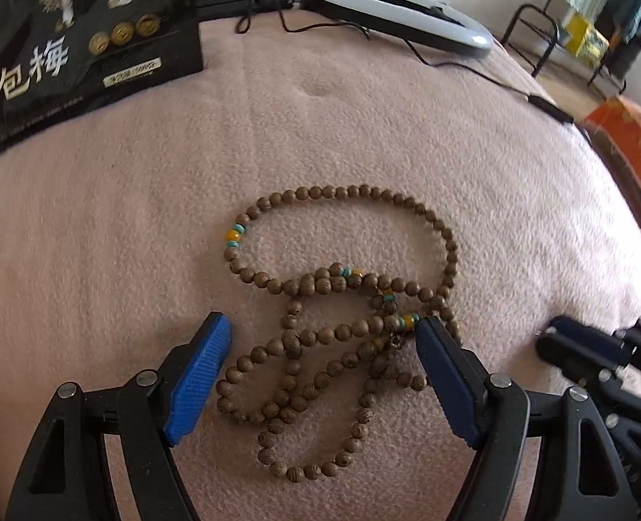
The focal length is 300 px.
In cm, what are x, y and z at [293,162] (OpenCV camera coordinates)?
(-1.5, -5.3, 15.6)

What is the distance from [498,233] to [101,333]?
0.213m

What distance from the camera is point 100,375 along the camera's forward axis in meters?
0.096

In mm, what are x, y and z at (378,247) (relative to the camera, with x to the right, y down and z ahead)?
(27, -6, 140)

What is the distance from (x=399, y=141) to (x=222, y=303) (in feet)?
0.466

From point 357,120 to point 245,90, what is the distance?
0.271ft

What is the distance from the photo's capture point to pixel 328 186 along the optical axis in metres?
0.143

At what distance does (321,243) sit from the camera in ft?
0.451

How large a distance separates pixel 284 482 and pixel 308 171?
0.485ft

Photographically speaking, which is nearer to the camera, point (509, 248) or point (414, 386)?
point (414, 386)

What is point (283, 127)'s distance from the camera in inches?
6.60

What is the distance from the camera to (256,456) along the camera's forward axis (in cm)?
9.5

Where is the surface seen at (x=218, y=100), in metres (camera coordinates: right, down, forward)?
(-0.070, -0.107, 0.173)

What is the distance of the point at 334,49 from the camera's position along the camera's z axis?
224 mm

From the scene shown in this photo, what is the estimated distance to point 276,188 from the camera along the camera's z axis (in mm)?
147

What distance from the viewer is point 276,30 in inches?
9.13

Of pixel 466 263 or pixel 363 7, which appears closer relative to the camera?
pixel 466 263

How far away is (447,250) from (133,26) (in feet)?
0.820

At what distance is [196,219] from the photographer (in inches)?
5.27

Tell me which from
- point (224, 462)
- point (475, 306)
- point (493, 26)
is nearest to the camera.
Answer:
point (224, 462)

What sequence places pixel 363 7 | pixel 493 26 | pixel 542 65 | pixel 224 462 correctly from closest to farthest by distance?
pixel 224 462, pixel 363 7, pixel 542 65, pixel 493 26

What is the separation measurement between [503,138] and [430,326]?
195mm
